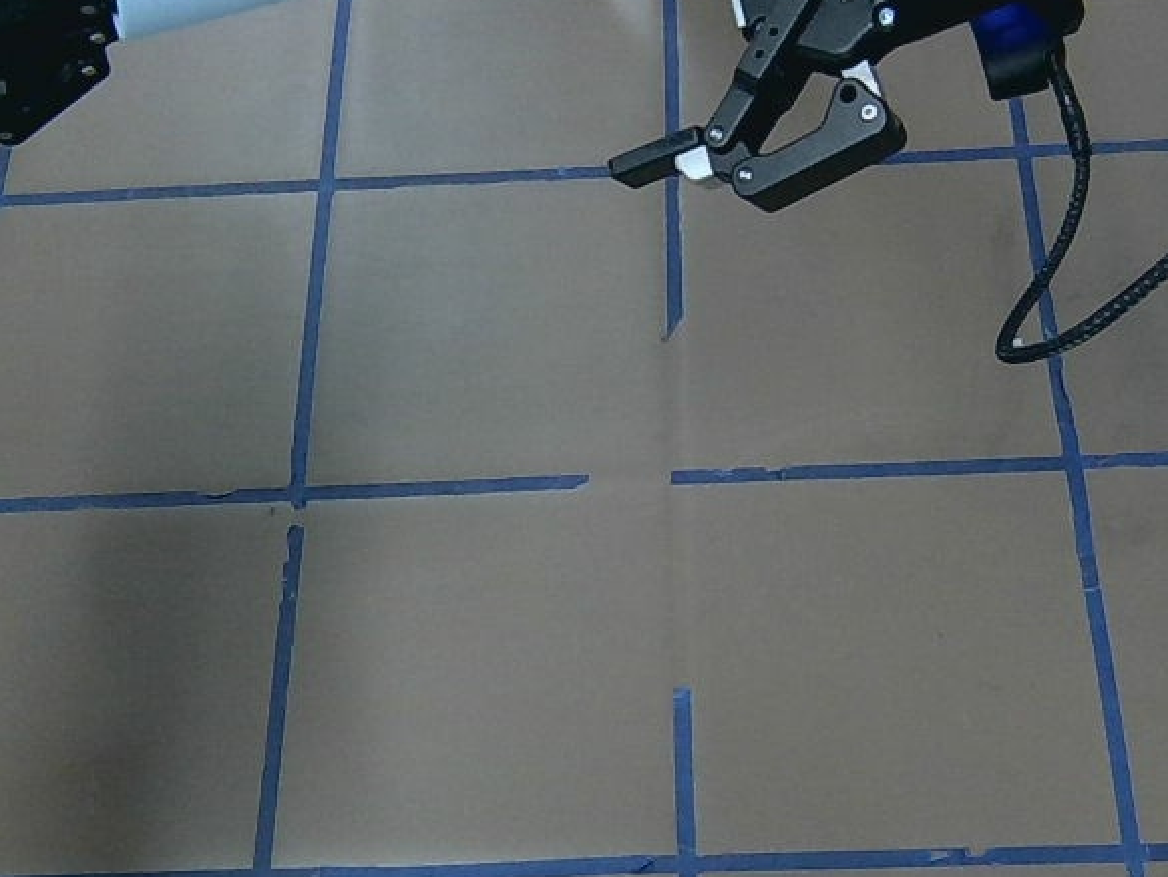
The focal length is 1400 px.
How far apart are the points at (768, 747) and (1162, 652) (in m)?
0.240
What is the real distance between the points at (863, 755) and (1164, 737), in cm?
17.2
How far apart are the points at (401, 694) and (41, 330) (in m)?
0.371
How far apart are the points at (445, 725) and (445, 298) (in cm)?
29.4
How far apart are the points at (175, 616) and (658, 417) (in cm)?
32.5
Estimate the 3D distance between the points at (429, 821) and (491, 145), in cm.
47.7
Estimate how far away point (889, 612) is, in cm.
83.9
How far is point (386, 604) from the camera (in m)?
0.860
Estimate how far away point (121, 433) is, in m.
0.920
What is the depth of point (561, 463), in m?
0.895
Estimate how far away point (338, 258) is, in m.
0.970
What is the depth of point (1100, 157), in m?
0.984
